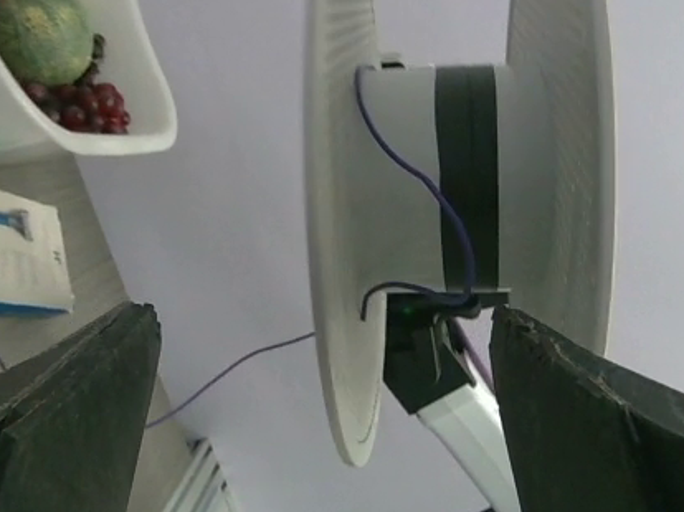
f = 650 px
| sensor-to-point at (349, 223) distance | 8.0 inches |
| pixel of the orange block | Not in view |
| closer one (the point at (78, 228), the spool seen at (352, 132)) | The spool seen at (352, 132) |
